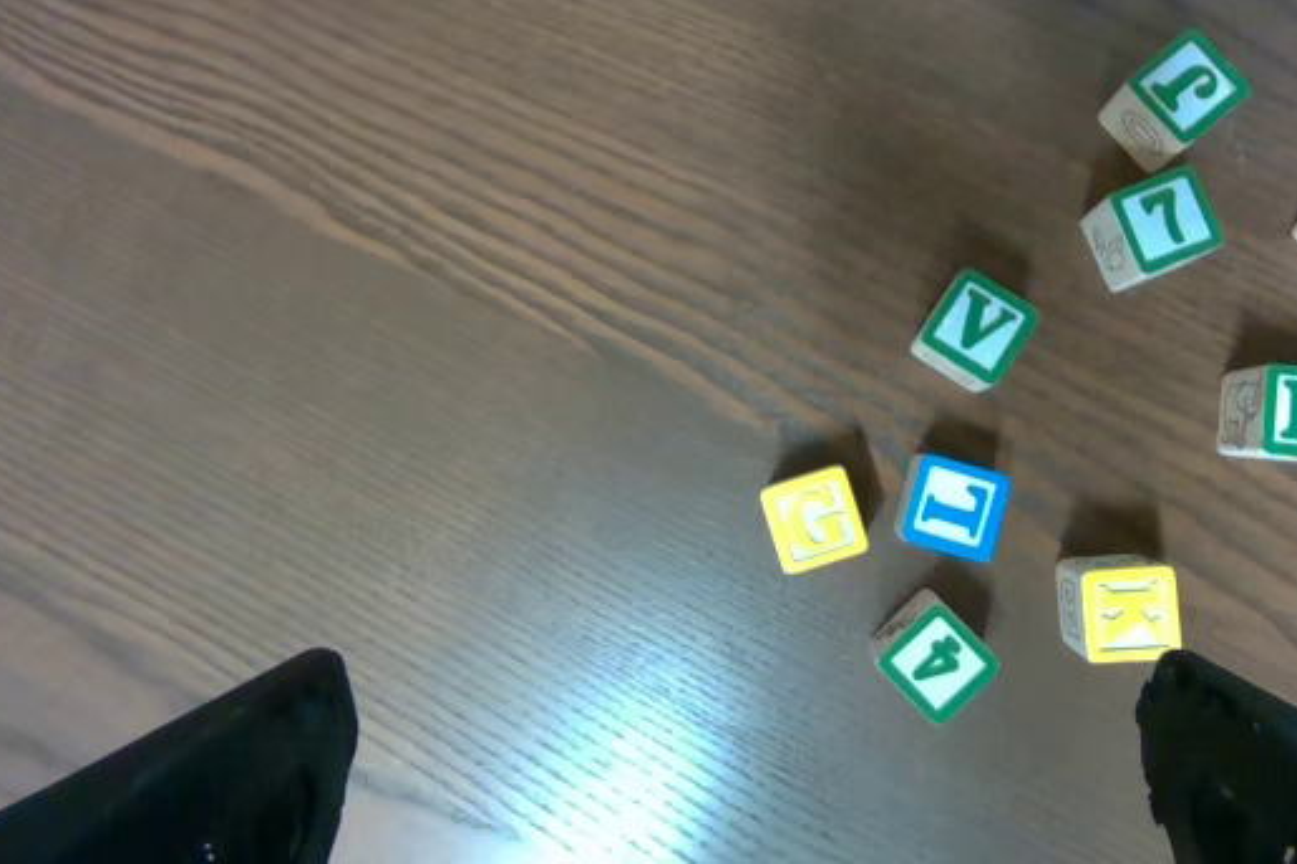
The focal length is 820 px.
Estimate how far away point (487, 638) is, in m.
0.31
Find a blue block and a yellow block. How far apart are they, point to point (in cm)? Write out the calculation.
Blue block: pixel (953, 502), depth ≈ 27.1 cm
Yellow block: pixel (809, 502), depth ≈ 27.6 cm
Offset in the image plane ≈ 4.7 cm
Depth offset = 27.6 - 27.1 = 0.5 cm
Distance = √(offset in the image plane² + depth offset²) = √(4.7² + 0.5²) = 4.7 cm
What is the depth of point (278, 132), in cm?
33.3
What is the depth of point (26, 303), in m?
0.34
